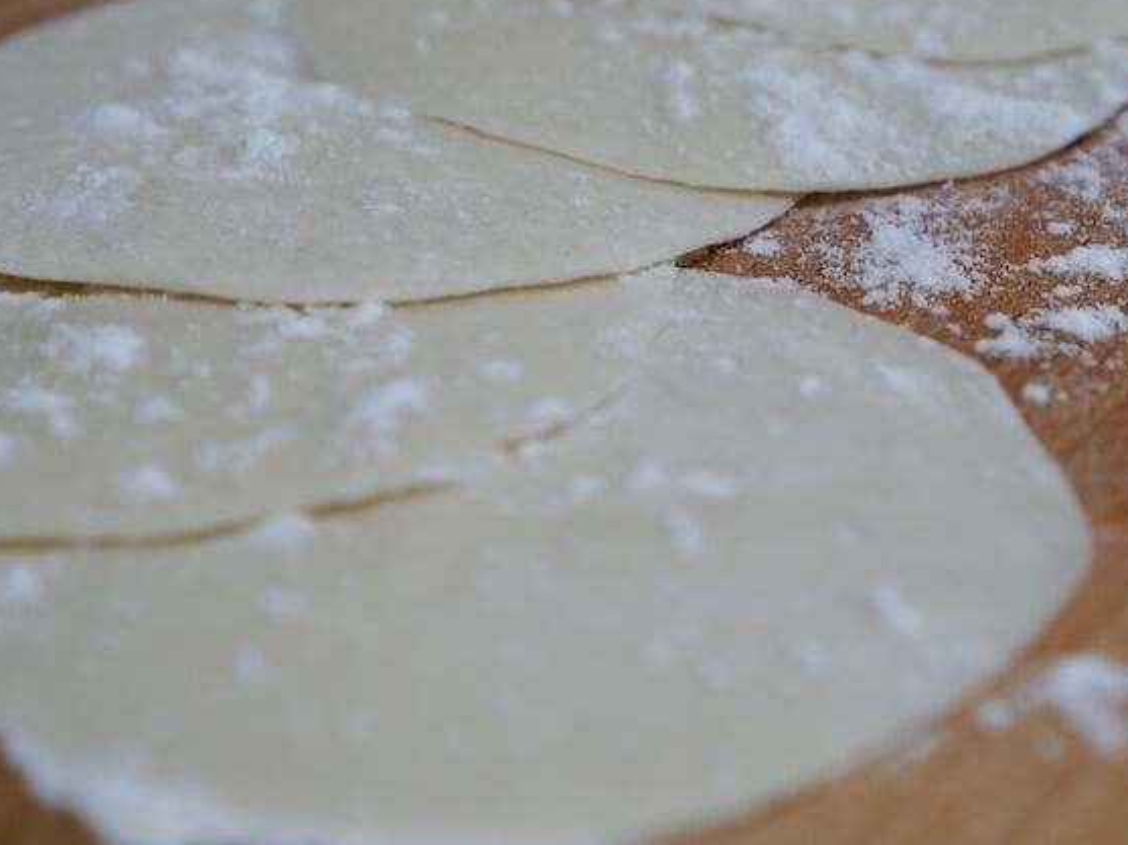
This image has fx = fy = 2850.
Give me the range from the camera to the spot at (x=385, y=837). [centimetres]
20.9 centimetres.
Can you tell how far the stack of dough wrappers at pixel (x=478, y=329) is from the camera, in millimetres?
249 millimetres.
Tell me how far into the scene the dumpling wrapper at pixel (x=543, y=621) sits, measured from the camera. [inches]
8.8 inches.
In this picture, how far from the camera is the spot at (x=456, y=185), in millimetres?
266 millimetres.
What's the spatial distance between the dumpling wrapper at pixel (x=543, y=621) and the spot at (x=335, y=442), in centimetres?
2.5 centimetres.
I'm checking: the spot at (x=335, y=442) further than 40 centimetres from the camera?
No.
